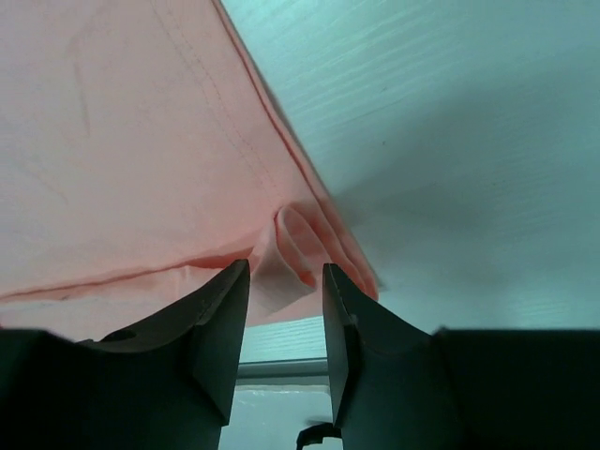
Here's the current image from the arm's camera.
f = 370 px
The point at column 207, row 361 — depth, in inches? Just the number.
3.4

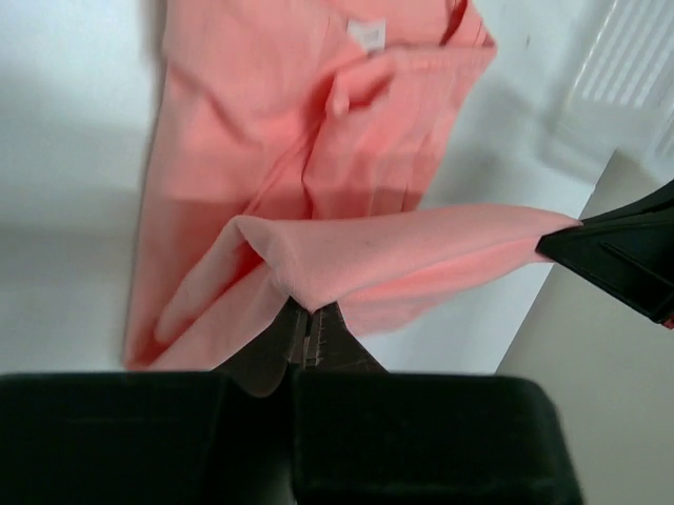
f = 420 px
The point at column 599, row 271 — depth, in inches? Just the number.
10.8

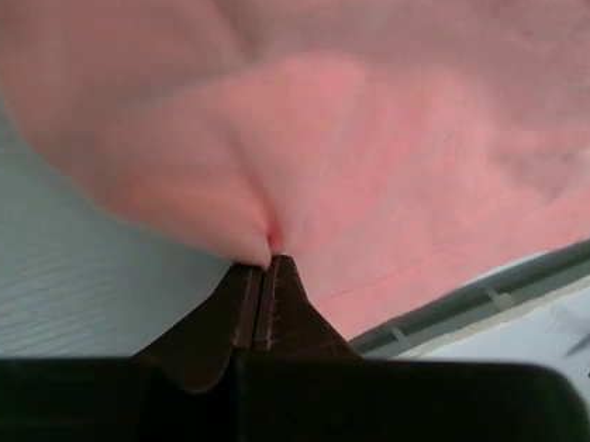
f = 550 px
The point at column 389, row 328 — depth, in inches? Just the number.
9.6

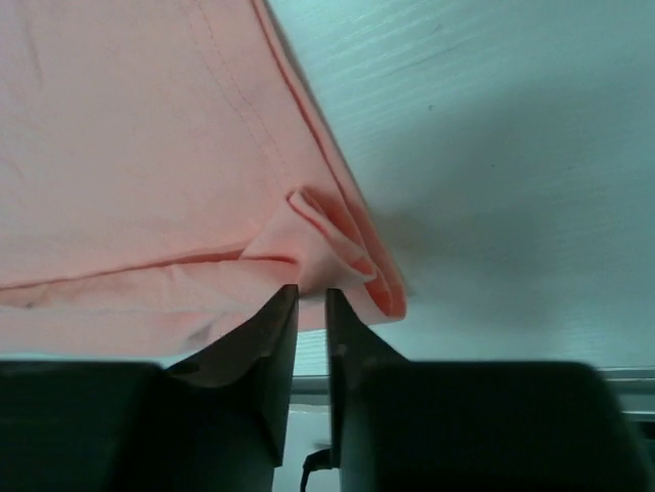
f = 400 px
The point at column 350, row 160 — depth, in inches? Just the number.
5.7

